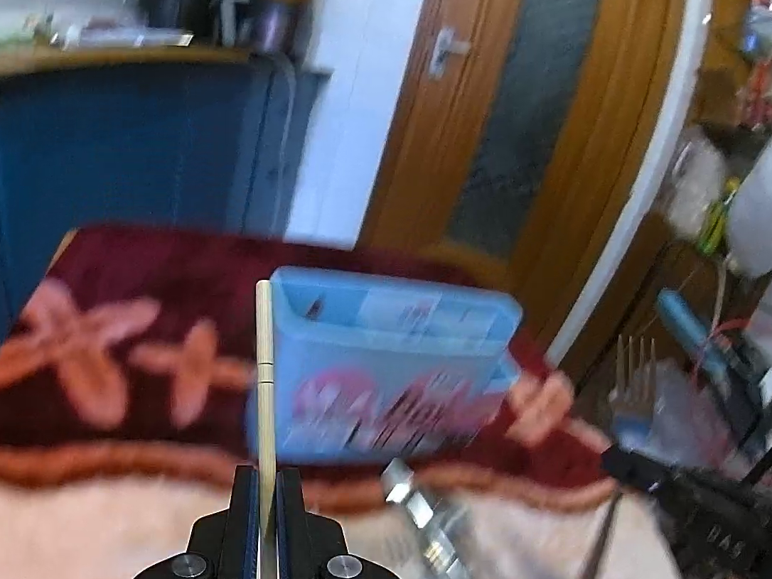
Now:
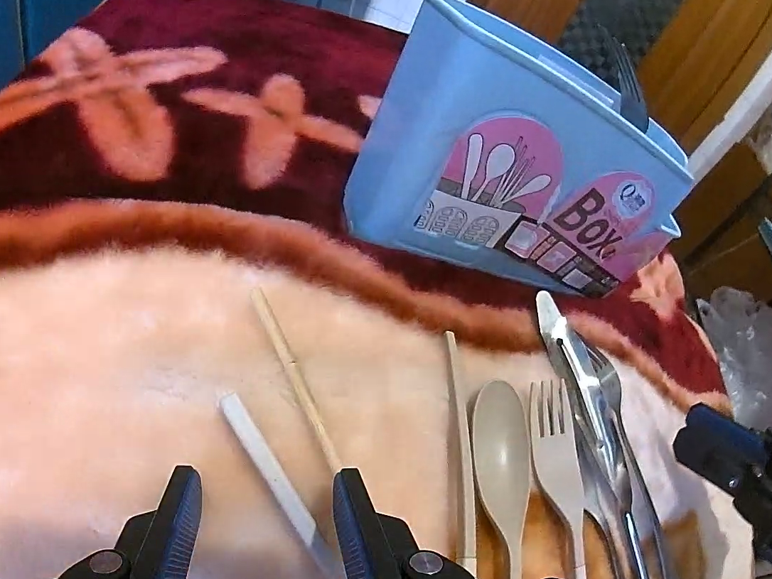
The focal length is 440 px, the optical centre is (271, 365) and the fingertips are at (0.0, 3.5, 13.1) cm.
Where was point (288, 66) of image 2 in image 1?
[207, 308]
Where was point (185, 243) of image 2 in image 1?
[141, 472]
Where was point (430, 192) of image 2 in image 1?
[287, 426]
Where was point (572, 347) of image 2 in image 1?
[418, 500]
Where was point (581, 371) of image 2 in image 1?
[424, 517]
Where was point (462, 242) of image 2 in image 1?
[319, 449]
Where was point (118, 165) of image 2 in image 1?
[90, 417]
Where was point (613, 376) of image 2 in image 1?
[466, 510]
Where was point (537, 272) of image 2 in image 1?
[389, 450]
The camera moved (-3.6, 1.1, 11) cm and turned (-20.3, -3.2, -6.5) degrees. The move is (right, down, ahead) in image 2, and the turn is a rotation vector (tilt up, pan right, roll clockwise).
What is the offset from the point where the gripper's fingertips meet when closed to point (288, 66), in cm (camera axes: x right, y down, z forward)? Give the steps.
In image 1: (207, 308)
Lens distortion: too large to triangulate
Depth ≈ 24.5 cm
Right of the camera ≈ 1.1 cm
Down from the camera ≈ -20.1 cm
Offset = (right, down, depth) - fingertips = (1.1, -20.1, 24.5) - (0.0, 3.5, 13.1) = (1.1, -23.6, 11.4) cm
Would closing now pinch that exact spot? no
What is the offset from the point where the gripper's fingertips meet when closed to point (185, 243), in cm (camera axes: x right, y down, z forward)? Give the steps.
In image 1: (141, 472)
Lens distortion: too large to triangulate
Depth ≈ 15.9 cm
Right of the camera ≈ -3.2 cm
Down from the camera ≈ -4.6 cm
Offset = (right, down, depth) - fingertips = (-3.2, -4.6, 15.9) - (0.0, 3.5, 13.1) = (-3.2, -8.1, 2.8) cm
Would closing now pinch that exact spot? no
